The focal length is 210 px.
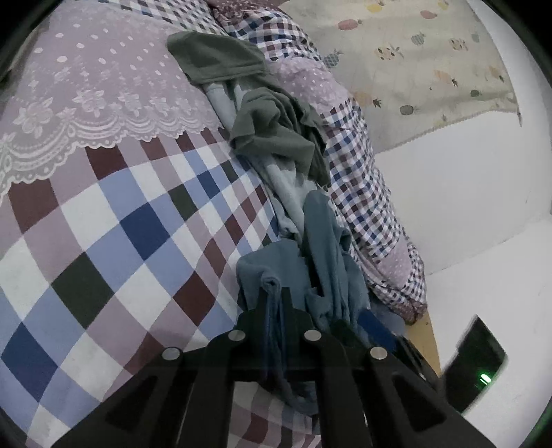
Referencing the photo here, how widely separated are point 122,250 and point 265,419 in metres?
0.160

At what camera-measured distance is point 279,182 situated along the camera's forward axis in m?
0.286

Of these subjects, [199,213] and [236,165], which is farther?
[236,165]

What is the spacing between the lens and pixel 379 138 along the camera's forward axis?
0.985m

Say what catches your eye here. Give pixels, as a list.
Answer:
- blue garment (328,241)

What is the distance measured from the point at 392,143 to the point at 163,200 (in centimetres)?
124.8

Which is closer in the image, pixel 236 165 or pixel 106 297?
pixel 106 297

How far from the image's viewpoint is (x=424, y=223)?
45.37 inches

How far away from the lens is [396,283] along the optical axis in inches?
34.95

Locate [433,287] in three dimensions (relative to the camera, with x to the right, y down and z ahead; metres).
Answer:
(1.244, 0.391, 1.252)

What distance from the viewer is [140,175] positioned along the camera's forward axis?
0.107 meters

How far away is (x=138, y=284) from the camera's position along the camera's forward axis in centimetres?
8.8

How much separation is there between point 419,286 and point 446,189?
0.661 metres

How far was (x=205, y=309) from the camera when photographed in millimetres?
123

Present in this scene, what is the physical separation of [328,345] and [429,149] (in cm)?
136.0

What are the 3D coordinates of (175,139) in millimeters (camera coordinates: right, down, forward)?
(-83, -83, 154)

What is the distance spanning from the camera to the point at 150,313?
0.292 feet
